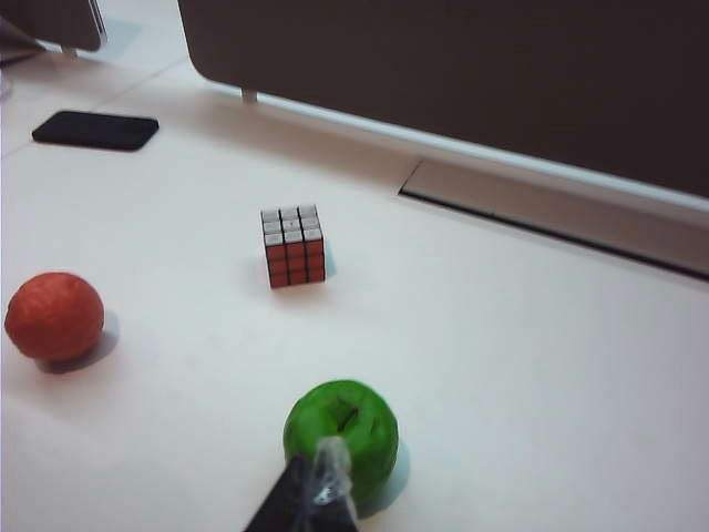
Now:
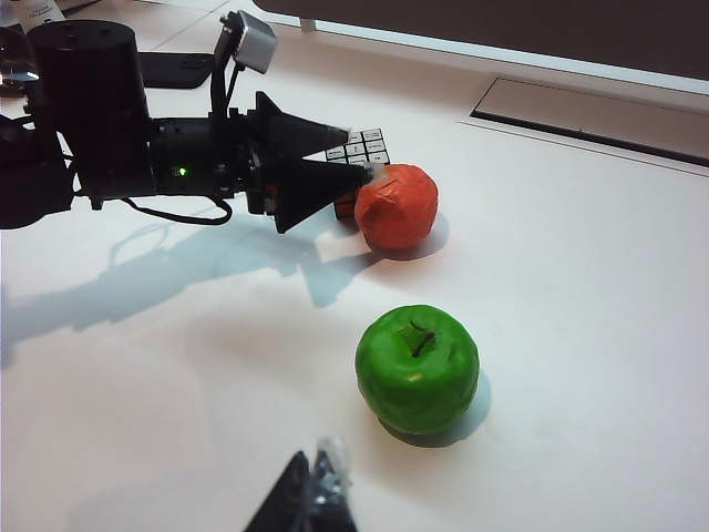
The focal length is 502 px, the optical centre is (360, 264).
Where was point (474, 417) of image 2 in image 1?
[393, 488]
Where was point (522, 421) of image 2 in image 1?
[438, 489]
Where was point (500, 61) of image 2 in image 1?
[425, 145]
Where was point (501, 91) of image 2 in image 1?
[425, 172]
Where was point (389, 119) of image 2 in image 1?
[324, 192]
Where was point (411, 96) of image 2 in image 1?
[345, 172]
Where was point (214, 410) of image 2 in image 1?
[138, 485]
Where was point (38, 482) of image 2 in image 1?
out of view
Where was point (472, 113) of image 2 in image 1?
[399, 192]
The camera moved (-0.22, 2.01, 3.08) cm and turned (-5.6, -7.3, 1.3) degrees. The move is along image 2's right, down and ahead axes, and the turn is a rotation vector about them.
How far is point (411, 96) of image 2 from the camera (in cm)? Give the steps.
Same point in image 1: (345, 172)
Lens distortion: small
With the camera's turn undone = (345, 172) rotated by (5.6, 7.3, -1.3) degrees = (407, 119)
Parallax in y = 119 − 96 = 23 px
Pixels from centre = 119 − 264 = -145 px
Depth = (focal length × move down − pixels from centre × move ahead) ÷ parallax = (502 × 2.01 − (-145) × 3.08) ÷ 23 = (1009.02 − (-446.6)) ÷ 23 = 1455.62 ÷ 23 = 63.3 cm
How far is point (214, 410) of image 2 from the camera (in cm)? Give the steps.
Same point in image 1: (138, 485)
Lens distortion: small
With the camera's turn undone = (138, 485) rotated by (5.6, 7.3, -1.3) degrees = (221, 424)
Parallax in y = 424 − 410 = 14 px
Pixels from centre = 424 − 264 = 160 px
Depth = (focal length × move down − pixels from centre × move ahead) ÷ parallax = (502 × 2.01 − 160 × 3.08) ÷ 14 = (1009.02 − 492.8) ÷ 14 = 516.22 ÷ 14 = 36.9 cm
